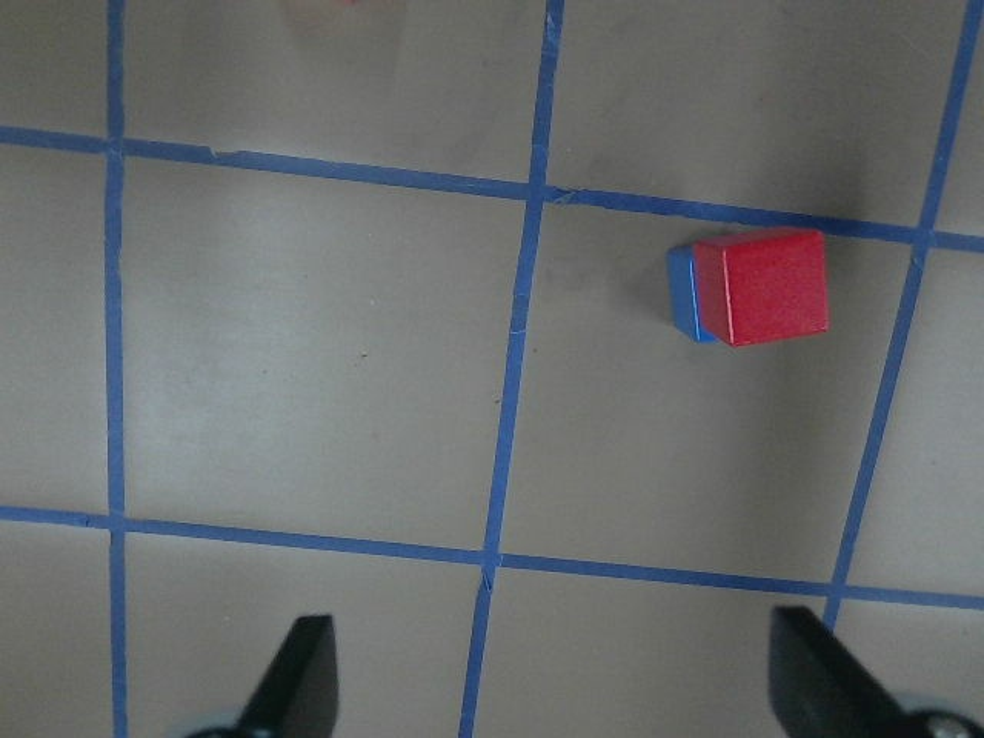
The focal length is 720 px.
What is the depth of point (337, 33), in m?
0.401
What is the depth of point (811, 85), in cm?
41.1
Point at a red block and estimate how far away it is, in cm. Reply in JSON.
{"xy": [760, 277], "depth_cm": 34.1}
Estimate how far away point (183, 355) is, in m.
0.442
